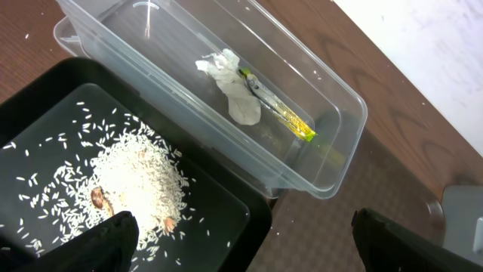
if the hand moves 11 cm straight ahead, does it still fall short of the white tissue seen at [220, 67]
Yes

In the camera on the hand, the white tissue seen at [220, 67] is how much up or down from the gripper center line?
Up: 1.6 cm

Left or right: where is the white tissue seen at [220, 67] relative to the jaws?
Left

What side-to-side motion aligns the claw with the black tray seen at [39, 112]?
Left: 20.5 cm

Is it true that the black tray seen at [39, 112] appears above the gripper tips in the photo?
Yes

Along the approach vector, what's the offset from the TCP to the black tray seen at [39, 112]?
15.9 cm

